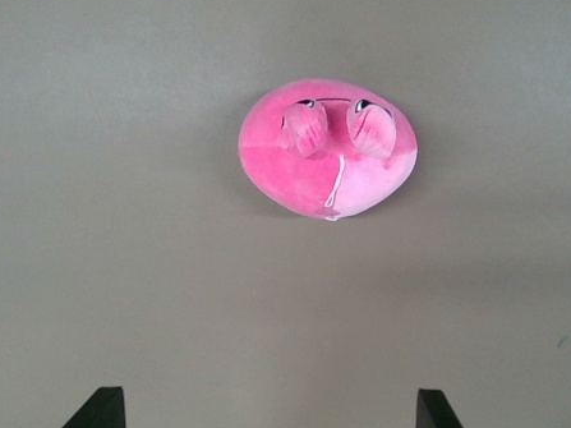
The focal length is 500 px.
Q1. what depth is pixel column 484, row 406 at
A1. around 0.665 metres

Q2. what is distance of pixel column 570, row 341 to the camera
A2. around 0.640 metres

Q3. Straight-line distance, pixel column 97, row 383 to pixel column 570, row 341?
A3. around 0.653 metres

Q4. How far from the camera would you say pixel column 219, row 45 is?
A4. around 0.606 metres

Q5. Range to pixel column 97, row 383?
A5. around 0.699 metres

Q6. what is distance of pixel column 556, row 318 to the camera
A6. around 0.636 metres

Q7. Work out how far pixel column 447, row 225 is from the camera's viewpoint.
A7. around 0.625 metres

